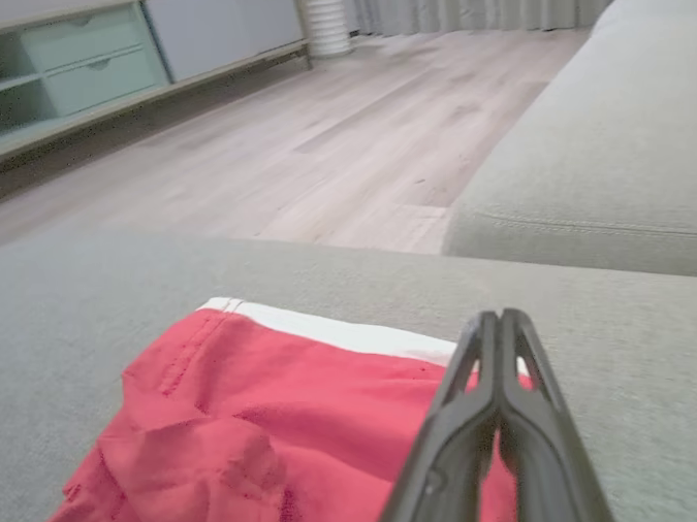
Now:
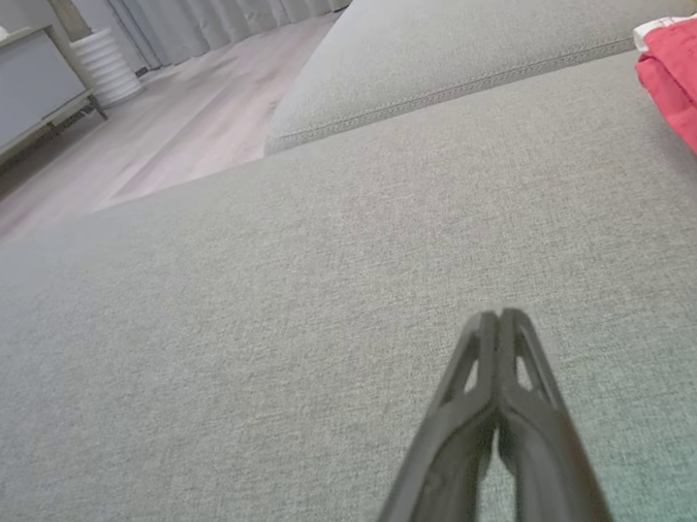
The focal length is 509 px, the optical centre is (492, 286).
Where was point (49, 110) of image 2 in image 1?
[266, 48]
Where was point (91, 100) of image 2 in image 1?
[304, 47]
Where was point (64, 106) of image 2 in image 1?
[280, 48]
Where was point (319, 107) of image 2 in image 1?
[532, 197]
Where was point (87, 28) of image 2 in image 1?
out of view
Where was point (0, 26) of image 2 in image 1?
out of view
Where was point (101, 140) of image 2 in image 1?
[300, 88]
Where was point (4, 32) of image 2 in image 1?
out of view
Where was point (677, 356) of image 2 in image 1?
out of view
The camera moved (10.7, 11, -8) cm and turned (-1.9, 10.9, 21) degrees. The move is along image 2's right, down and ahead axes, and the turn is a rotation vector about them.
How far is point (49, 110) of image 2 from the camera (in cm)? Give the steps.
Match in image 1: (266, 48)
Lens distortion: too large to triangulate
Estimated depth: about 228.0 cm
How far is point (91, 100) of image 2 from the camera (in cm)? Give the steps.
Match in image 1: (304, 47)
Lens distortion: too large to triangulate
Estimated depth: about 257.1 cm
